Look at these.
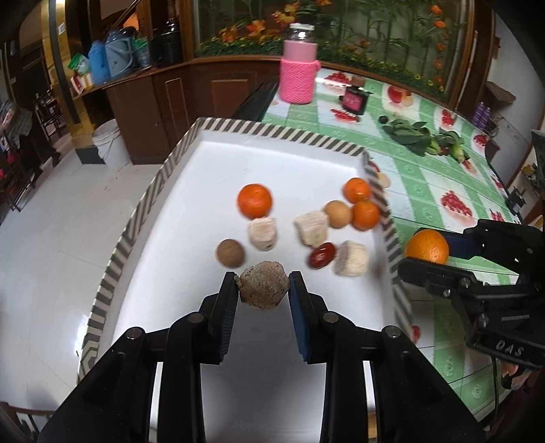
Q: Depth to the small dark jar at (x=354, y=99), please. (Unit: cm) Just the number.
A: 36.9
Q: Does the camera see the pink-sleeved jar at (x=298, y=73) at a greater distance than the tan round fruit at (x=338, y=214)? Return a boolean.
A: True
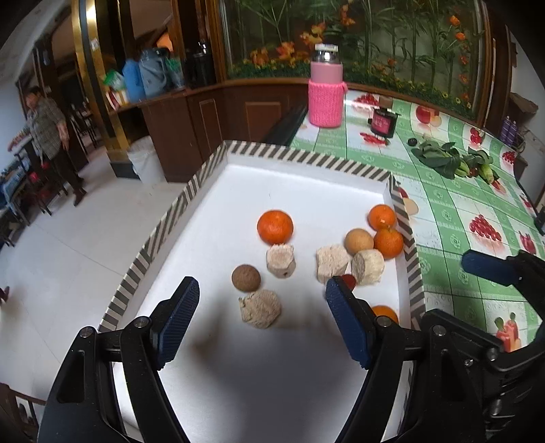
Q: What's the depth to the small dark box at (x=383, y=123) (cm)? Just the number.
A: 35.9
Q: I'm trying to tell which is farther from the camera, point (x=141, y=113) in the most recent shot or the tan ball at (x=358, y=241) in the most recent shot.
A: point (x=141, y=113) in the most recent shot
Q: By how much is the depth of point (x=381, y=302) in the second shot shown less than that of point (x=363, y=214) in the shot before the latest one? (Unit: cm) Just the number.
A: 3.4
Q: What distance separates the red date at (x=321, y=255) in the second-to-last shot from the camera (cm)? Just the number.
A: 16.5
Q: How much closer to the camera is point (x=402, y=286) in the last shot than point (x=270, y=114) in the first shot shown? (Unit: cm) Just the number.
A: 20.3
